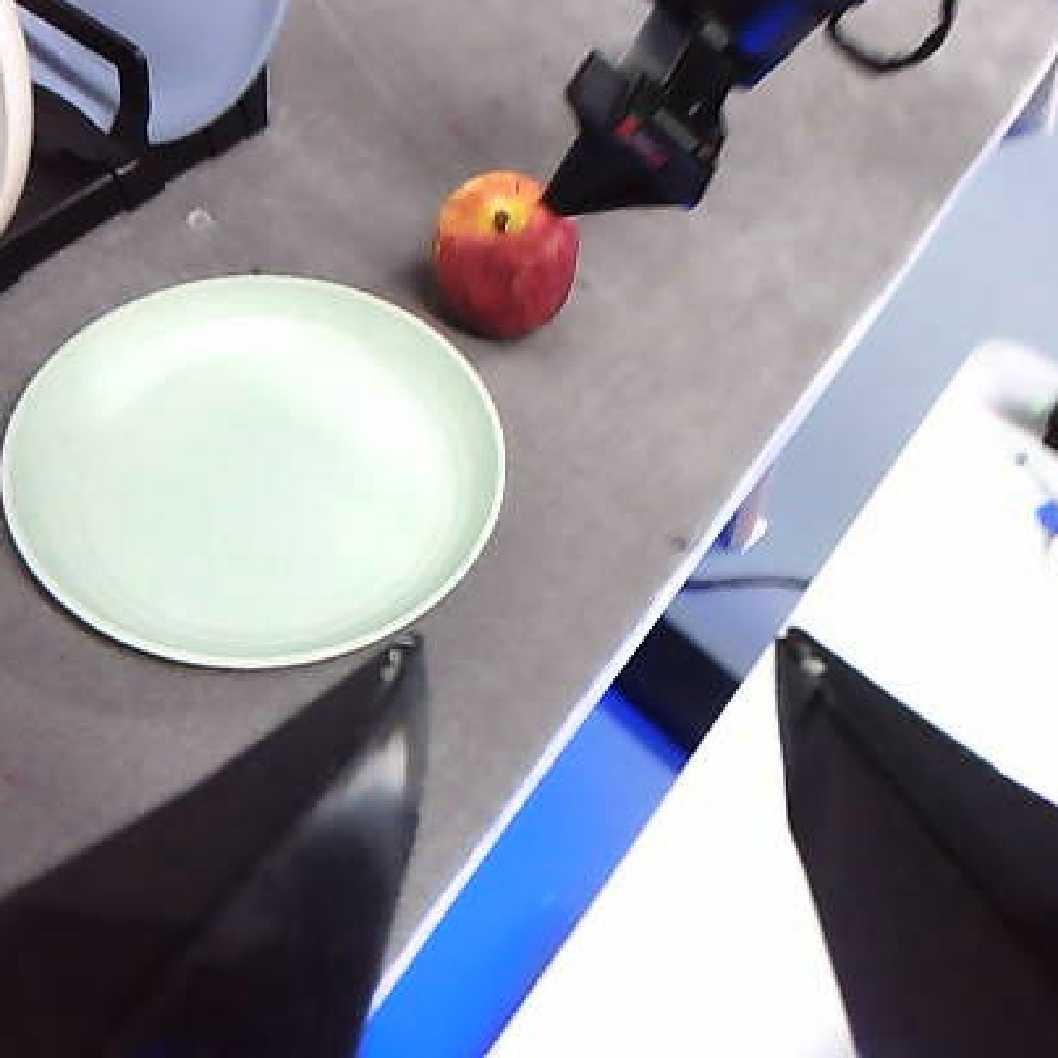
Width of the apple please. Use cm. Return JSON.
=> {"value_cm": 6.7}
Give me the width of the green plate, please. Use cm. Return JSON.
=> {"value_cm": 20.0}
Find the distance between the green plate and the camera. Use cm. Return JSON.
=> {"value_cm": 51.2}
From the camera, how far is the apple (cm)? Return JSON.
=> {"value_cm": 54.8}
